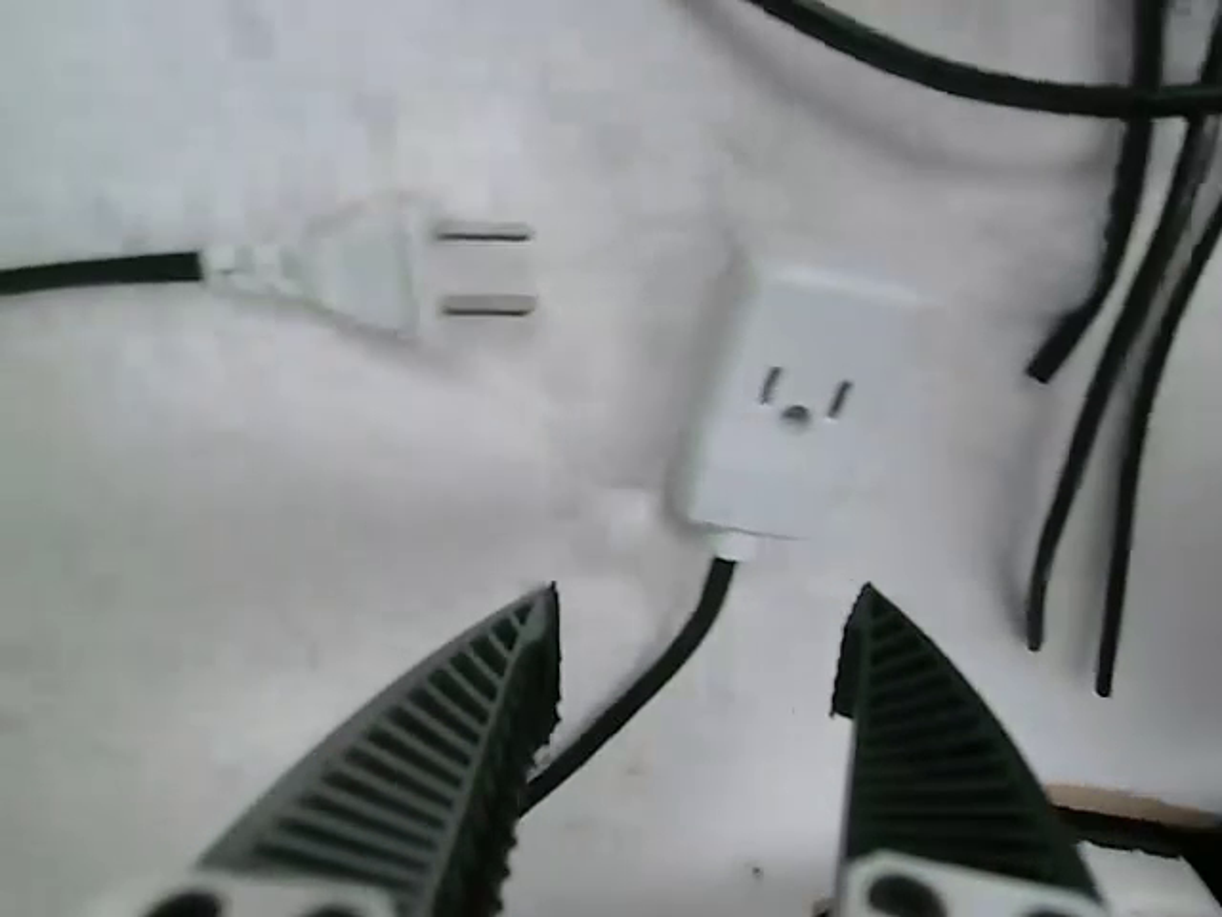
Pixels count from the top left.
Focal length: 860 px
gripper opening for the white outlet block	32 millimetres
